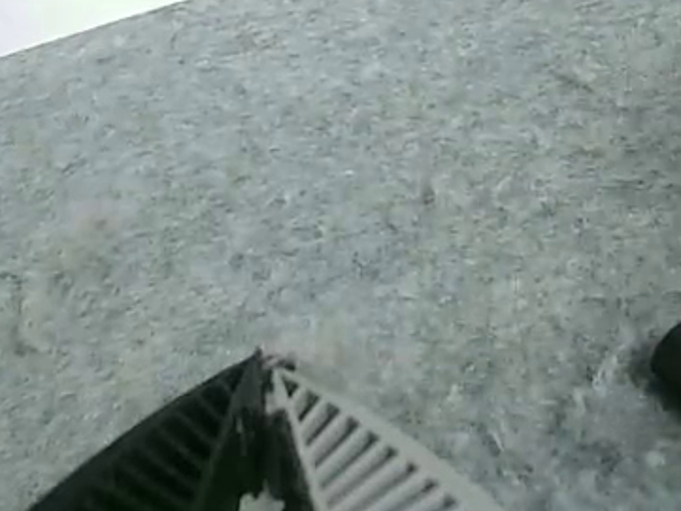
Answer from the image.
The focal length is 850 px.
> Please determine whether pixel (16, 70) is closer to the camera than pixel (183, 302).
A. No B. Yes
A. No
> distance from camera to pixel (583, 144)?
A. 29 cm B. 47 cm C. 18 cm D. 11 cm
A. 29 cm
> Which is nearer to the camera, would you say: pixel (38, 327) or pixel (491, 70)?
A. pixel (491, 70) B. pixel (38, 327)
B. pixel (38, 327)
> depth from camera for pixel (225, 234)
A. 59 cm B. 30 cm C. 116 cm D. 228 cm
B. 30 cm
